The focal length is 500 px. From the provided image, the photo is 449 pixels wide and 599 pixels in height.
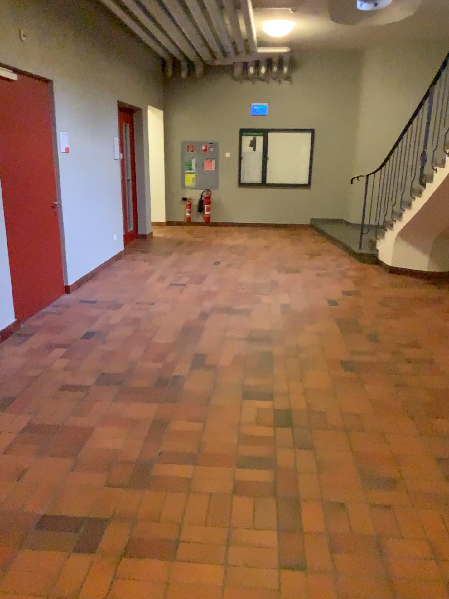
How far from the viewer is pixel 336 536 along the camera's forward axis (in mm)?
2035

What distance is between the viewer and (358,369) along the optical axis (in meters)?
3.59

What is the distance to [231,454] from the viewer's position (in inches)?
102

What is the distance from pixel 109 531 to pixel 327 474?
1048mm

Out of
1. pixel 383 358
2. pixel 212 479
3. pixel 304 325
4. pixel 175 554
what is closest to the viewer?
pixel 175 554

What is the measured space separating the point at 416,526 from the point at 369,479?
0.33m

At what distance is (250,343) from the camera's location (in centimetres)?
408

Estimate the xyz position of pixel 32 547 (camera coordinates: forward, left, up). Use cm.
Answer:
(195, 75, -100)

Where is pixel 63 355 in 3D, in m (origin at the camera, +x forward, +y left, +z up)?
(3.78, 1.22, -0.48)

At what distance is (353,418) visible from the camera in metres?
2.93

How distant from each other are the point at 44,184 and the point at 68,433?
113 inches

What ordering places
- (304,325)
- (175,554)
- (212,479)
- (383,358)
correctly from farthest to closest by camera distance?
(304,325) > (383,358) > (212,479) > (175,554)

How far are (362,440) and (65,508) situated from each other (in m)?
1.56

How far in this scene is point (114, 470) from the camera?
7.96 feet

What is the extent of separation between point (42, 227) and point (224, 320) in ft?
6.48

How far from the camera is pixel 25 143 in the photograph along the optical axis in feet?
14.4

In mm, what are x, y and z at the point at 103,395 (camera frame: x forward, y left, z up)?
(3182, 773, -657)

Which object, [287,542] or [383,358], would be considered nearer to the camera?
[287,542]

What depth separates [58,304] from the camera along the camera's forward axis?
497cm

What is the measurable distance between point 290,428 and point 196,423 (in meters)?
0.54

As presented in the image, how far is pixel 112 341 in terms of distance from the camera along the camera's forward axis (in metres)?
4.08

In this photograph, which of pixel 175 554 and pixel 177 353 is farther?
pixel 177 353
